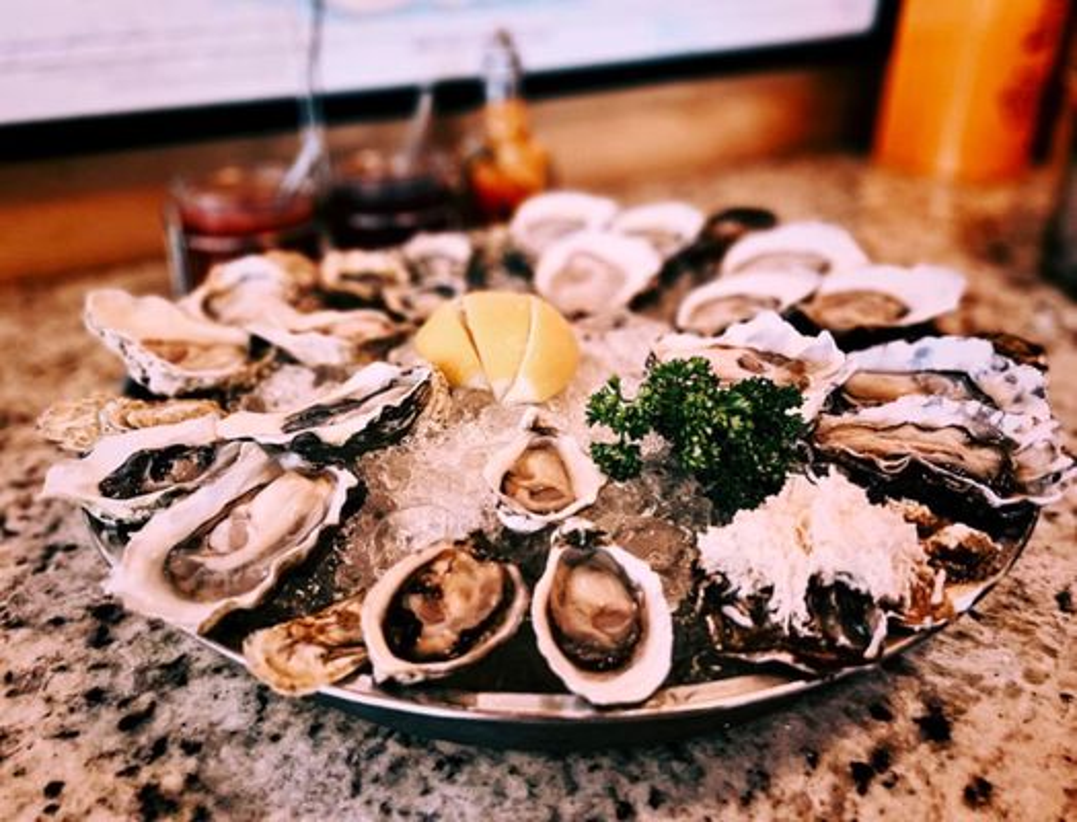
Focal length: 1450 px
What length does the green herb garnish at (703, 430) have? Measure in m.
That's around 0.078 metres.
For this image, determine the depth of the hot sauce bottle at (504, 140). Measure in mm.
It's about 896 millimetres away.
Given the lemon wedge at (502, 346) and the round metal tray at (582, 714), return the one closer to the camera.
The round metal tray, by the look of it.
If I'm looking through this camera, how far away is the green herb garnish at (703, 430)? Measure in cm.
Roughly 52.8 centimetres.
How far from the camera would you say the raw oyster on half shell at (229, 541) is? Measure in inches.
It's about 20.6 inches away.
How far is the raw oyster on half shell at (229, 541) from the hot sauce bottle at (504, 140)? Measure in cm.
About 44.0 centimetres.
